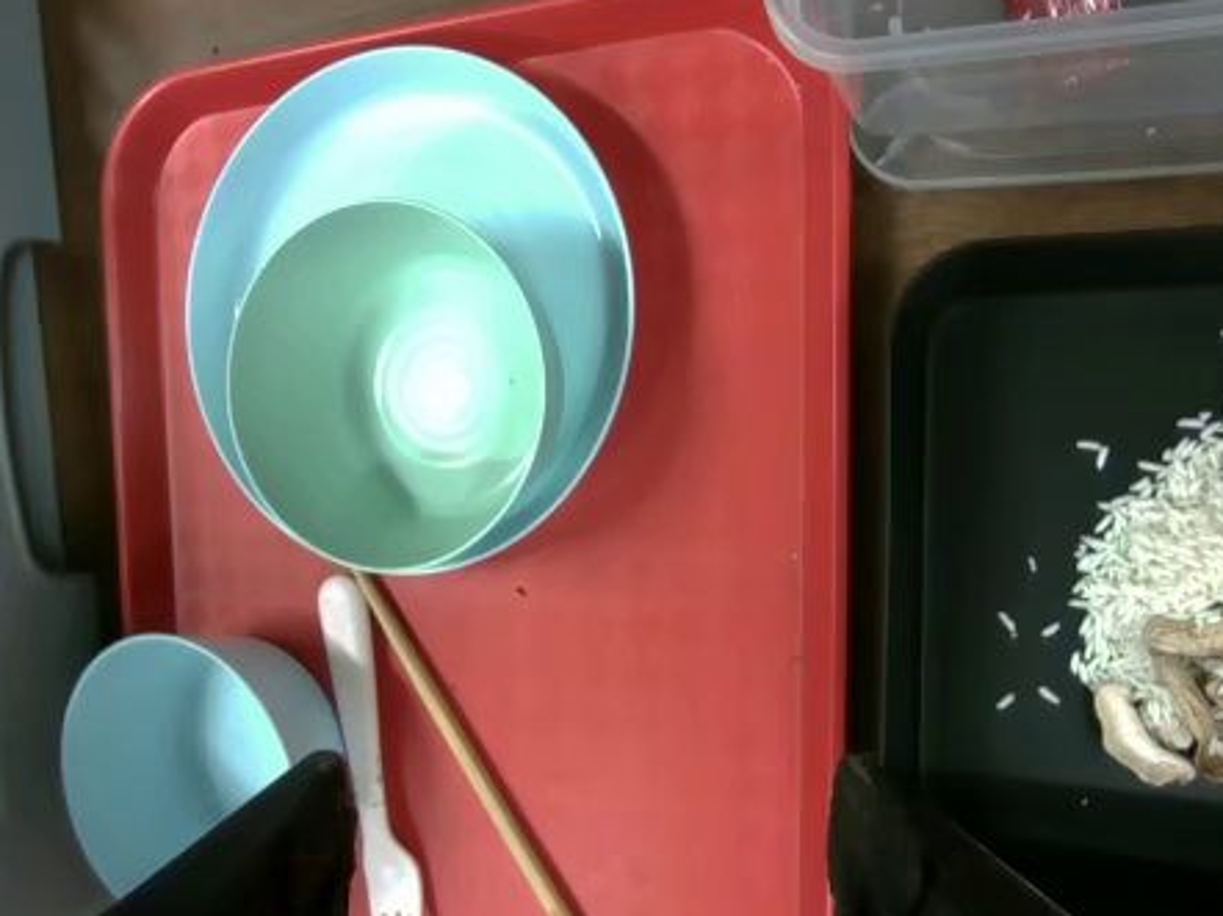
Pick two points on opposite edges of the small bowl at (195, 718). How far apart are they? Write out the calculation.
Real size ≈ 11.0 cm
Edges: (67, 804), (288, 657)
Size in pixels = √((288 − 67)² + (804 − 657)²) = 265 px
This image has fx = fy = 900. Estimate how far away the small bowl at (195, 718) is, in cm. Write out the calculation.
Depth = focal length × real size ÷ size in pixels = 900 × 11.0 ÷ 265 = 37.4 cm
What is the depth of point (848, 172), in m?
0.267
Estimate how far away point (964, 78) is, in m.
0.205
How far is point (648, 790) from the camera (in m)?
0.317
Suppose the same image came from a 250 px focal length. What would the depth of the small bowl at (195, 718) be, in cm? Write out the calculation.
Depth = focal length × real size ÷ size in pixels = 250 × 11.0 ÷ 265 = 10.4 cm
